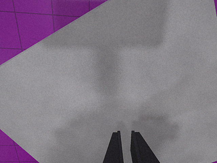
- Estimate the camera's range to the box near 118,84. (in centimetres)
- about 9.2cm
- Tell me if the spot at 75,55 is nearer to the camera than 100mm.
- yes
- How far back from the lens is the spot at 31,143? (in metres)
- about 0.108m
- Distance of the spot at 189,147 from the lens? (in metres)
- about 0.121m
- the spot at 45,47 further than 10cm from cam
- no
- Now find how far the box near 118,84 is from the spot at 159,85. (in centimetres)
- about 2.8cm
